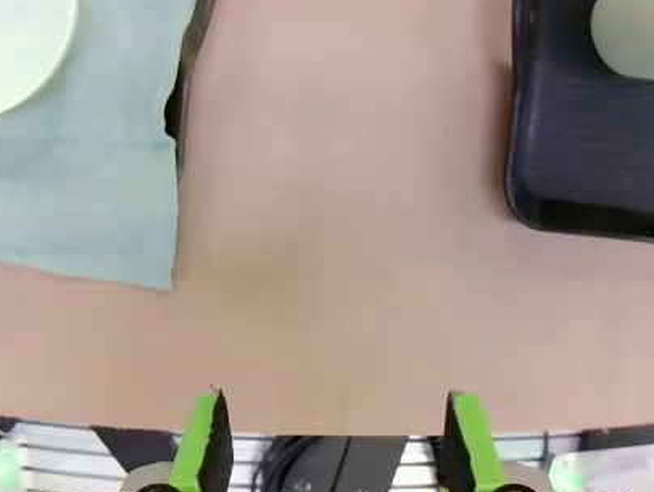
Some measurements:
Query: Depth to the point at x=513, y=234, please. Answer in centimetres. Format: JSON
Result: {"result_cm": 38.6}
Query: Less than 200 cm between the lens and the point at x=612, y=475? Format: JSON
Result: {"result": true}
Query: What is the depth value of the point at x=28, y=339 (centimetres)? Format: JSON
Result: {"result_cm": 36.2}
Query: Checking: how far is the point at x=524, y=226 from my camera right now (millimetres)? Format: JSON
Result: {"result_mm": 386}
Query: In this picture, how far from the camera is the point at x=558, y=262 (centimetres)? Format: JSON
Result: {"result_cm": 39.5}
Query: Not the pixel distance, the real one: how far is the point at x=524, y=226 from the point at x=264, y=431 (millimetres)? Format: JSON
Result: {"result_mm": 230}
